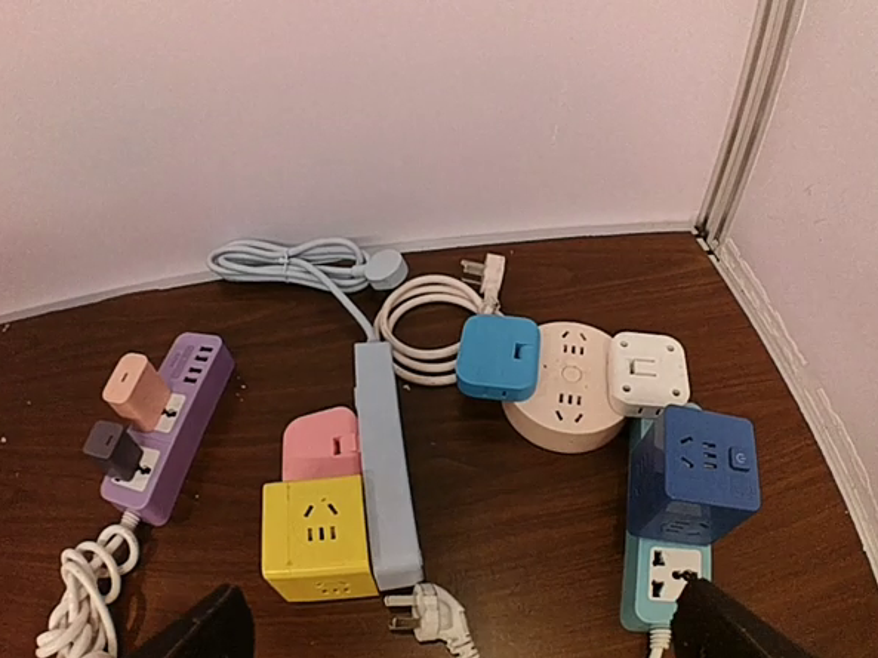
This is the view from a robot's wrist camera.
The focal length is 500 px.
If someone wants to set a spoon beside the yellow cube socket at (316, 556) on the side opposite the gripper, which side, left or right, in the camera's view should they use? left
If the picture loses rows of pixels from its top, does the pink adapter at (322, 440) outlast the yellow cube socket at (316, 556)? no
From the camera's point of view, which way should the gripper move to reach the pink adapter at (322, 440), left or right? left
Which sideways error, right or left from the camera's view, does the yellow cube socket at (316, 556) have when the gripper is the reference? left
